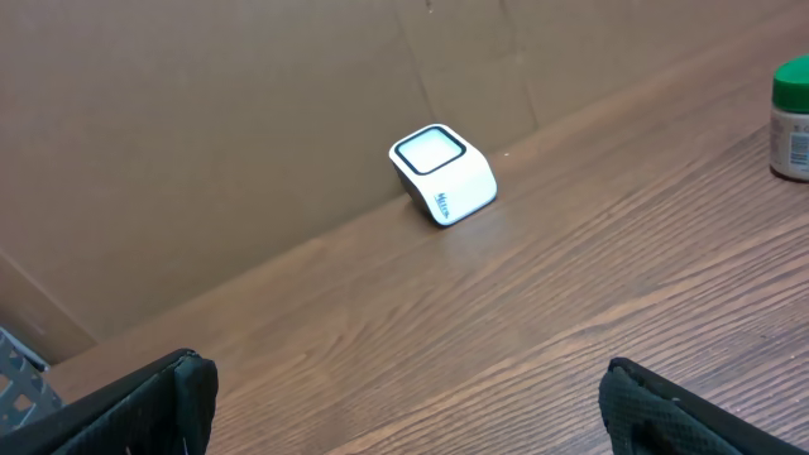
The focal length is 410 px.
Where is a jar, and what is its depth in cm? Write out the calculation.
Pixel: (790, 82)
Edges: (789, 62), (789, 178)
Size in pixels = 178 - 62 = 116 px
True size ≈ 9.2 cm
Distance from the camera = focal length × true size / size in pixels = 410 × 9.2 / 116 = 32.5 cm
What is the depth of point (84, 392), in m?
0.514
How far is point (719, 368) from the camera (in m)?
0.238
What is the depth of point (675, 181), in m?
0.396
